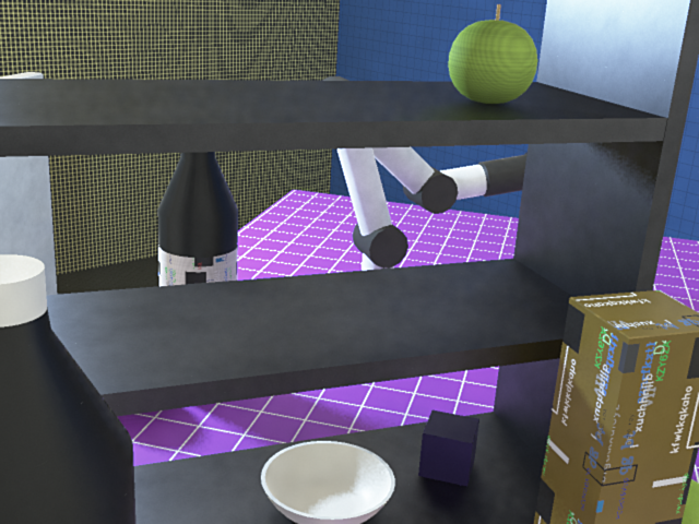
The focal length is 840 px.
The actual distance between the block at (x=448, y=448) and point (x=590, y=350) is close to eighteen centimetres.
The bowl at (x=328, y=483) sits sixty-eight centimetres from the camera.
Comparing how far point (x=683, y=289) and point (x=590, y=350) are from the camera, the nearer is point (x=590, y=350).
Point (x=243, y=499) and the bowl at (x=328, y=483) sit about seven centimetres from each other.
